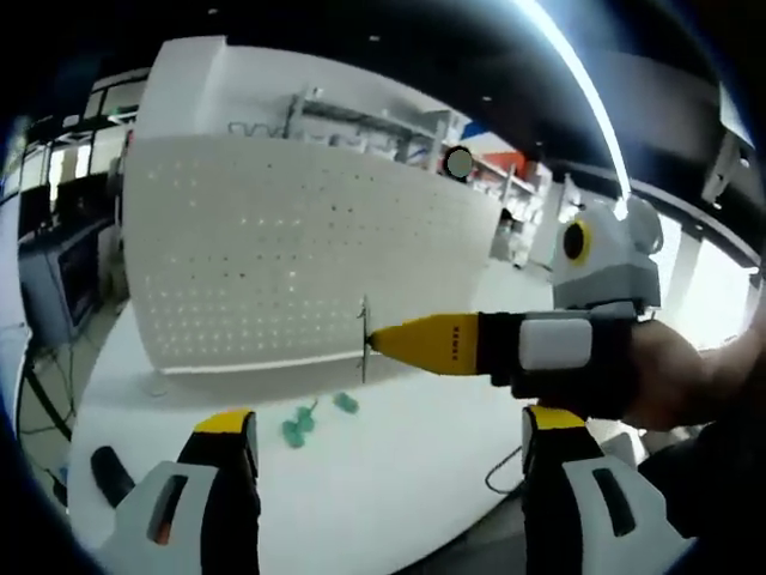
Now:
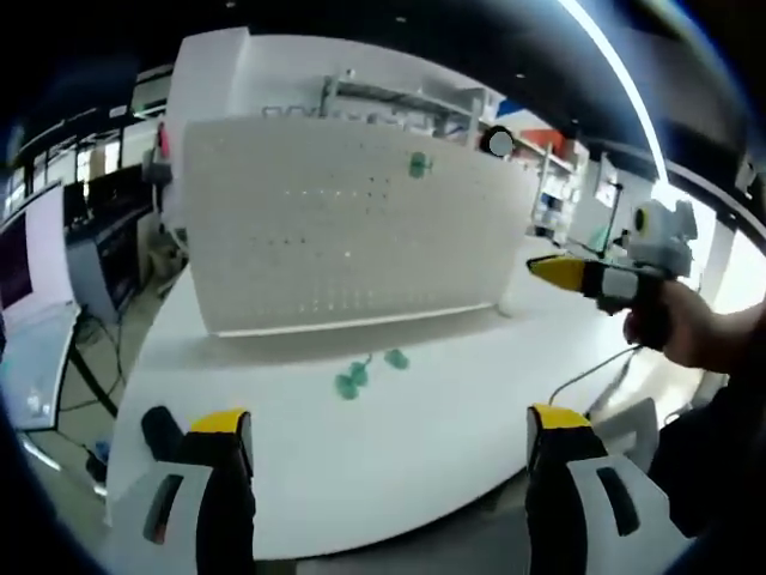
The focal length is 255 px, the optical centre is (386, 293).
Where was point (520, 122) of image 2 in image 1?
[483, 145]
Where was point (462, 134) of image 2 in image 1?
[424, 157]
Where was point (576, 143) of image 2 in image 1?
[539, 165]
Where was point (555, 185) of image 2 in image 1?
[517, 207]
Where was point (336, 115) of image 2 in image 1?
[299, 136]
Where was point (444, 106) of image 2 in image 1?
[408, 127]
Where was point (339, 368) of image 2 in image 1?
[284, 412]
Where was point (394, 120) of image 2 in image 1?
[357, 141]
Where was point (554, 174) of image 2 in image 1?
[516, 196]
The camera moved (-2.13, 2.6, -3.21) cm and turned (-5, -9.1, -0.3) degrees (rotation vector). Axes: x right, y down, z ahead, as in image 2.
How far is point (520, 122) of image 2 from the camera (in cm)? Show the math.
Same point in image 1: (483, 145)
Lens distortion: too large to triangulate
Estimated depth ≈ 291.1 cm
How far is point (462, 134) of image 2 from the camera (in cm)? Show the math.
Same point in image 1: (424, 157)
Lens distortion: too large to triangulate
Estimated depth ≈ 252.8 cm
